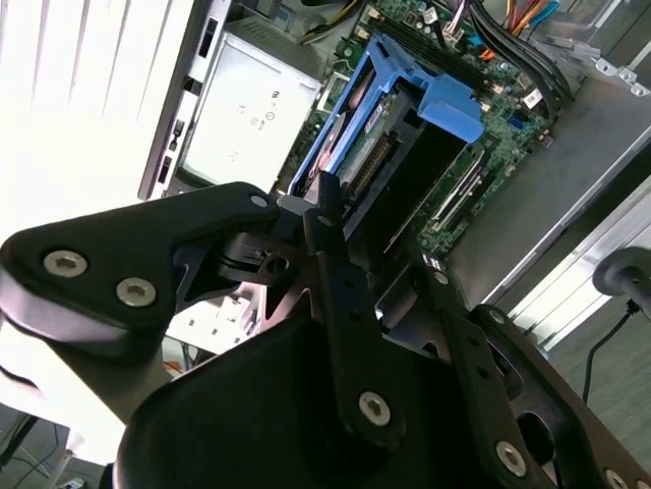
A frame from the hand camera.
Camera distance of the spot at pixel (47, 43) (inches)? 17
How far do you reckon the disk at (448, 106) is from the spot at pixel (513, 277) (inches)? 12
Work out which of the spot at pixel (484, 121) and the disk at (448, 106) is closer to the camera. disk at (448, 106)
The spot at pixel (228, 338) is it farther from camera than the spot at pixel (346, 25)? Yes
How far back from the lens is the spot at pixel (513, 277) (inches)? 15
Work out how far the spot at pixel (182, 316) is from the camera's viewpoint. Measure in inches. 26
